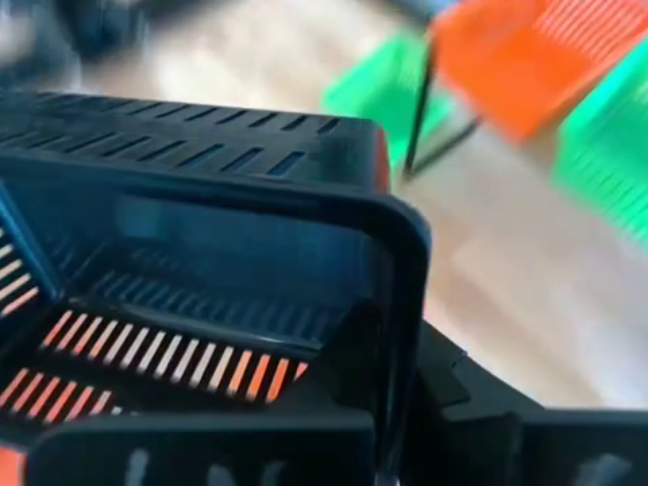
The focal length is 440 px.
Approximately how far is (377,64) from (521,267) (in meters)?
0.292

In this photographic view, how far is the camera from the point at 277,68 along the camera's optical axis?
59.5cm

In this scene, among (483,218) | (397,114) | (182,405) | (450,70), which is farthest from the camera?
(397,114)

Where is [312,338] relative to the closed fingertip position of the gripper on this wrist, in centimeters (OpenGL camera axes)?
(-1.9, -2.0, -7.1)

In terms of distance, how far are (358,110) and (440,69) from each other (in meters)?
0.178

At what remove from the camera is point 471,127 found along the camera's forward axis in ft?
1.736

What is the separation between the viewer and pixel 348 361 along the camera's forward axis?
0.070 m

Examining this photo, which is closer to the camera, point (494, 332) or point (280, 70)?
point (494, 332)

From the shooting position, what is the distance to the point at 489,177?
19.52 inches

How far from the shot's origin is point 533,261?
0.444 metres

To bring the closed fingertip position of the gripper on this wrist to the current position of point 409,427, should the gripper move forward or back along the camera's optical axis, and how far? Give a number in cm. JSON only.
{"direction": "back", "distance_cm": 3.1}

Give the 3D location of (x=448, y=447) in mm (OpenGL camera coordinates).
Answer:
(17, -28, -60)

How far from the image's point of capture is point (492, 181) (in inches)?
19.40

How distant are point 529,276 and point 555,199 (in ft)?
0.340

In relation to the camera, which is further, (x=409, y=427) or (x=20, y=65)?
(x=20, y=65)

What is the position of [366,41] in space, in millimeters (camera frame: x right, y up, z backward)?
(60, 282, -610)

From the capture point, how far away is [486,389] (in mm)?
61

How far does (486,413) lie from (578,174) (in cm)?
33.3

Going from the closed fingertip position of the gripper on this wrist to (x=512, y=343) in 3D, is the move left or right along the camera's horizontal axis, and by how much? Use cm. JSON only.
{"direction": "right", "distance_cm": 16.4}

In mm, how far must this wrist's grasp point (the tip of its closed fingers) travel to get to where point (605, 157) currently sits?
276

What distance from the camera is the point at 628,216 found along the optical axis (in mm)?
312

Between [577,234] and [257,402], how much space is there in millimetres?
420

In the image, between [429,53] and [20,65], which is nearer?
[429,53]

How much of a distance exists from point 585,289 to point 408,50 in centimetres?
34.9

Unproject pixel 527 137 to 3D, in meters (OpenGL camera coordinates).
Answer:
(0.164, 0.086, -0.348)

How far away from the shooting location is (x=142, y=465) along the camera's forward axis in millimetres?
36

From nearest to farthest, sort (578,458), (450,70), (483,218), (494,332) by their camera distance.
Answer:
(578,458), (450,70), (494,332), (483,218)
